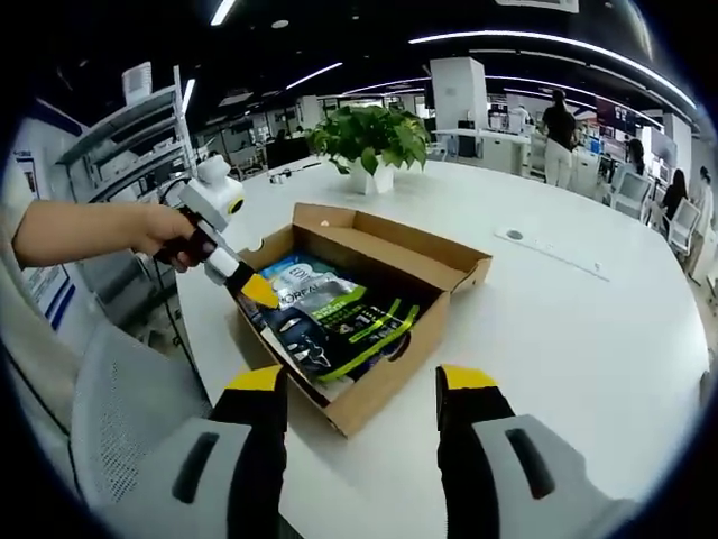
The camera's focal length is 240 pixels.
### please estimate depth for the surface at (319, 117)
570.8 cm

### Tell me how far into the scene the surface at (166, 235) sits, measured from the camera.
20.6 cm

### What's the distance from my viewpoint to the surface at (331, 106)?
559.9 cm

